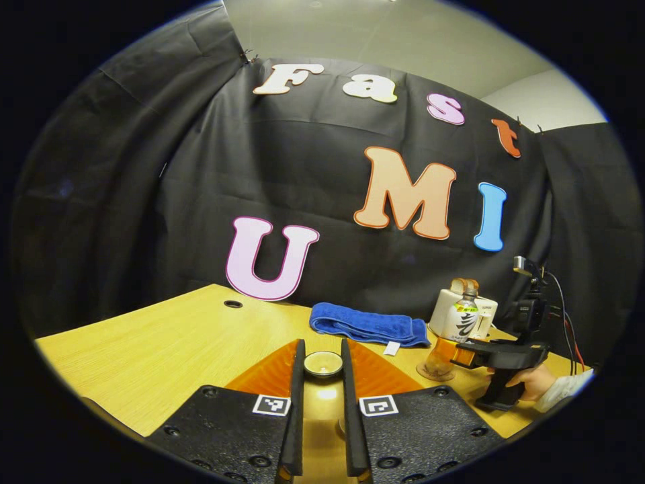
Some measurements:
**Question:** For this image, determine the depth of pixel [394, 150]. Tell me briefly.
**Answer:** 26.9 in or so.

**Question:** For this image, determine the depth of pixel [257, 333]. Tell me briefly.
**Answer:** 16.1 in or so.

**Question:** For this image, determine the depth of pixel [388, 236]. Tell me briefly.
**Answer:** 26.3 in or so.

